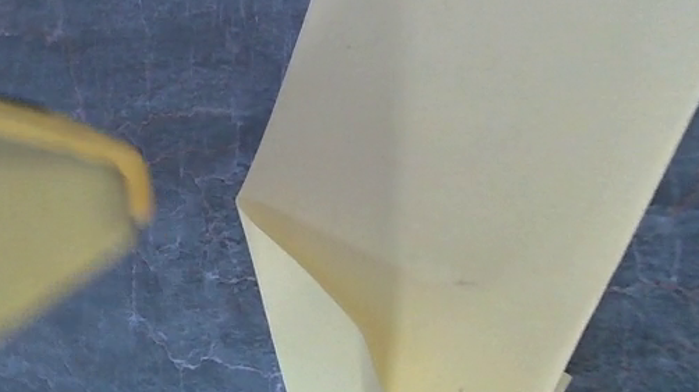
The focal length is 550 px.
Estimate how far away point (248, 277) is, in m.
0.16
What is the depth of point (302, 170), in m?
0.15
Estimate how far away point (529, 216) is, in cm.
11.9
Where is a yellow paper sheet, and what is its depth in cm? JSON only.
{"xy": [500, 71], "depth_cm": 12.4}
